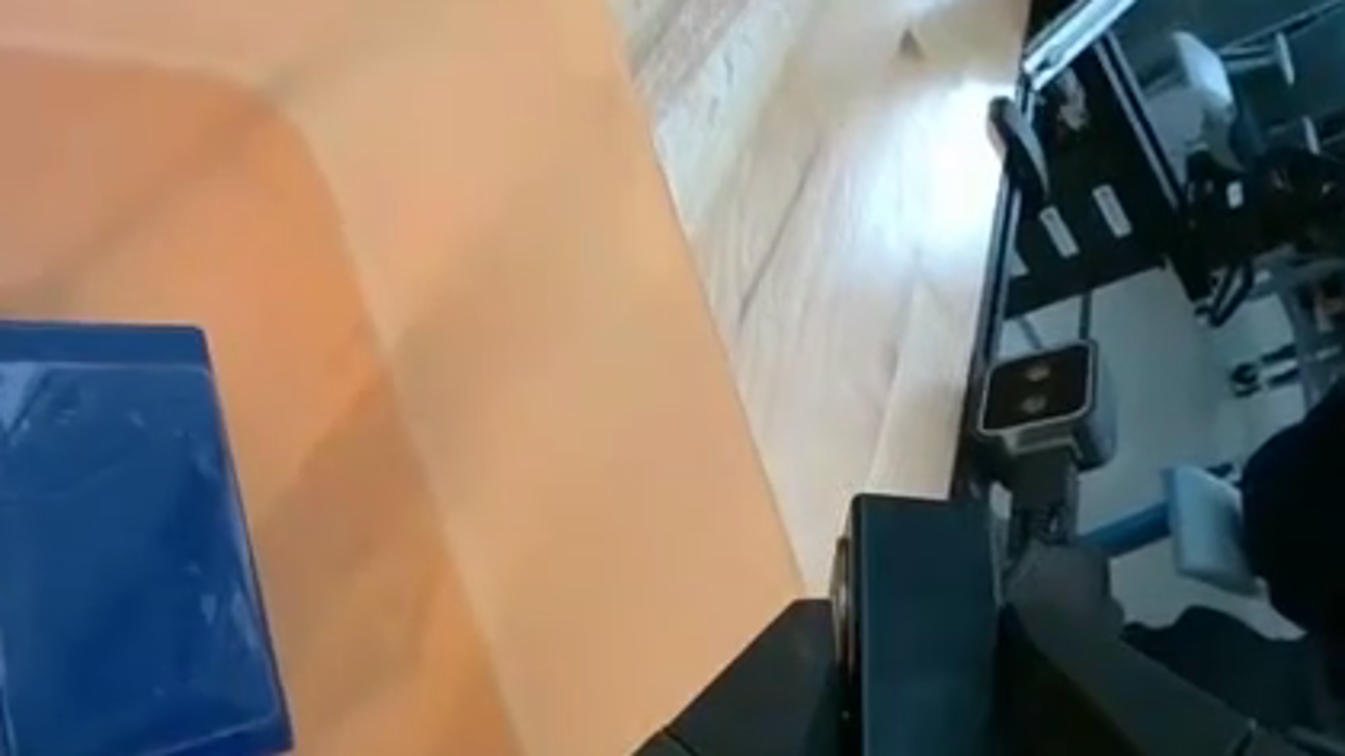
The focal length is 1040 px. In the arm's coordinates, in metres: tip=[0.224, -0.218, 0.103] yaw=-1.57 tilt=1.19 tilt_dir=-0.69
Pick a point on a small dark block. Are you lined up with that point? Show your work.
Small dark block: at (927, 635)
Going straight down, the gripper lands at: (303, 737)
Gap right in the image ≈ -0.009 m (as if seen from straight overhead; perspective puts the point's pixel right of the landing spot)
Gap up in the image ≈ -0.004 m
Image right, in the arm's axes = (cos(yaw), sin(yaw)) = (cos(-1.57), sin(-1.57)) = (0.001, -1.000)
Image up, in the arm's axes = (-sin(yaw), cos(yaw)) = (1.000, 0.001)
Move = gap right × image right + gap up × image up = -0.009 × (0.001, -1.000) + (-0.004) × (1.000, 0.001) = (-0.004, 0.009) m
Target = tip + move = (0.224, -0.218) + (-0.004, 0.009) = (0.220, -0.209) m
Length of the move = √((-0.004)² + 0.009²) = 0.010 m
Lined up (within 0.02 m)? 0.010 < 0.02, so yes
